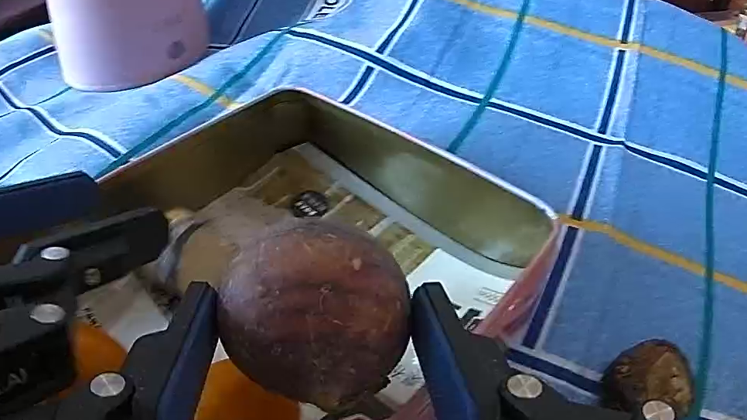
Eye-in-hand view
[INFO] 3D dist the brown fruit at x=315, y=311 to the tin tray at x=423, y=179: 10.8cm
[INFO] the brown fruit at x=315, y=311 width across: 4.6cm
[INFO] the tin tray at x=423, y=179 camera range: 19.3cm
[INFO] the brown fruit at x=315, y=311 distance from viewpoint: 9.9cm
